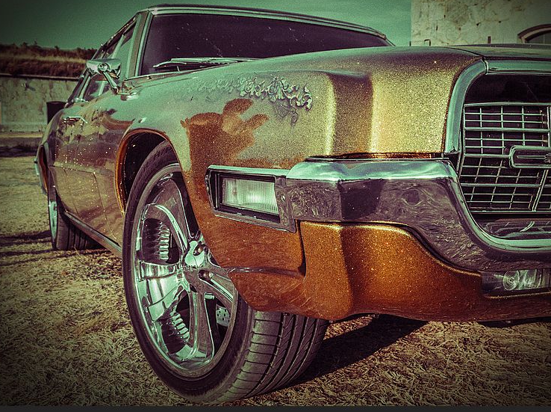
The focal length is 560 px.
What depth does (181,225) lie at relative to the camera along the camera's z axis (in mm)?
2037

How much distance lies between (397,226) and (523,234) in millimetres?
359

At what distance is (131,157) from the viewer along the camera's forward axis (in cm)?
242

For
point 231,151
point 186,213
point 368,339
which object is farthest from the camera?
point 368,339

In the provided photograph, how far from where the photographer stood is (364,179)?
1293mm

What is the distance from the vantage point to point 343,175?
4.22ft

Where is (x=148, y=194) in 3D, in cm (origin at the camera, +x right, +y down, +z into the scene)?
(-47, -4, 209)

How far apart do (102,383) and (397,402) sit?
109 centimetres

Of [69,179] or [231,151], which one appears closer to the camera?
[231,151]

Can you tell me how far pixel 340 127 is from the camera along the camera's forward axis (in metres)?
1.36

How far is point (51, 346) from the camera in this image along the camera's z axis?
250 centimetres

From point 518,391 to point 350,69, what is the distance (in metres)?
1.32

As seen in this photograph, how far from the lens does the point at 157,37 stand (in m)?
2.76

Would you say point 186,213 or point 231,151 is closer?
point 231,151

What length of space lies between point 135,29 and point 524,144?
81.8 inches

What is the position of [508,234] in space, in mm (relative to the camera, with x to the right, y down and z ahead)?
(590, 72, 1403)

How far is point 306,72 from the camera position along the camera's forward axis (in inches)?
57.7

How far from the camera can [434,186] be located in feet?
4.23

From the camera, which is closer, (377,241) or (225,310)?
(377,241)

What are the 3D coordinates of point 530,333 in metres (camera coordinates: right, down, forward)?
(1.17, 0.58, 2.53)

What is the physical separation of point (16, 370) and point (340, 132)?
1.72 metres

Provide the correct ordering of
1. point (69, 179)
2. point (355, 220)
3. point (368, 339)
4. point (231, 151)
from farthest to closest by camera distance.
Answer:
1. point (69, 179)
2. point (368, 339)
3. point (231, 151)
4. point (355, 220)
